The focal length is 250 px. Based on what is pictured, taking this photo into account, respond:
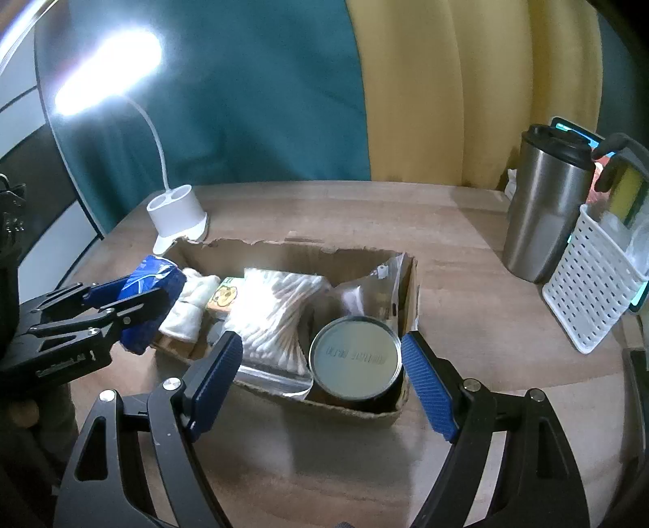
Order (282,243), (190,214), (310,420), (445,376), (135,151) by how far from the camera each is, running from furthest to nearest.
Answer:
1. (135,151)
2. (190,214)
3. (282,243)
4. (310,420)
5. (445,376)

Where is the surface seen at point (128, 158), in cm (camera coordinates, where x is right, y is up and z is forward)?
(-51.9, 28.9, 47.4)

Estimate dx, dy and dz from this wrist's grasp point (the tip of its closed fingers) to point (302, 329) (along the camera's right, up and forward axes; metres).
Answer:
(-0.014, -0.006, 0.036)

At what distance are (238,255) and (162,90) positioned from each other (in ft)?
1.42

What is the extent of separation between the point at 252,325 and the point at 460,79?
38.0cm

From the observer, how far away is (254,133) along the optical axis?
15.63 inches

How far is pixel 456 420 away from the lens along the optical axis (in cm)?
5.8

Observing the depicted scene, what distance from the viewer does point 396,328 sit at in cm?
15.3

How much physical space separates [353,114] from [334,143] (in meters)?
0.06

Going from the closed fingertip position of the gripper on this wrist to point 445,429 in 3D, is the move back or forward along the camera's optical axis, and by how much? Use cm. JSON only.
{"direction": "back", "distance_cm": 6.8}

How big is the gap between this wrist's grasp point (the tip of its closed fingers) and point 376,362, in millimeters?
35

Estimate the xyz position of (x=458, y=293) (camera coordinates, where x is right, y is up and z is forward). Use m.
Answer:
(0.141, -0.028, 0.228)

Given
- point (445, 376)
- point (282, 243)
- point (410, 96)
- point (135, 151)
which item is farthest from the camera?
point (135, 151)

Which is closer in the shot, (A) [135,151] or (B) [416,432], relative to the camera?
(B) [416,432]

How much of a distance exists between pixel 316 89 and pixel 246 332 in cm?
35.3

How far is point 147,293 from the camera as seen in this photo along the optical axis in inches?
5.32

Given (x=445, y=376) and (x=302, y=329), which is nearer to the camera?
(x=445, y=376)

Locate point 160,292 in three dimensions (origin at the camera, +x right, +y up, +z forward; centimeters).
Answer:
(-10.9, -1.8, 14.3)

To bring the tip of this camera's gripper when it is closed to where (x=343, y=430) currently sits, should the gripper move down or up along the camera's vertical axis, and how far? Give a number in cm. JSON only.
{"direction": "down", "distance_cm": 8.7}

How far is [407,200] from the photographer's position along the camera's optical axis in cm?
36.2

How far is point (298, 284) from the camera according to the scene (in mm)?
175

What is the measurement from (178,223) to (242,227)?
0.12 metres

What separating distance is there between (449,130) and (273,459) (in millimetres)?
446

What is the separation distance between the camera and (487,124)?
0.922 feet

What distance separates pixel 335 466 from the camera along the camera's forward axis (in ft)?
0.46

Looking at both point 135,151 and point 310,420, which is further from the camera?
point 135,151

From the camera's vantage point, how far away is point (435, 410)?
0.234ft
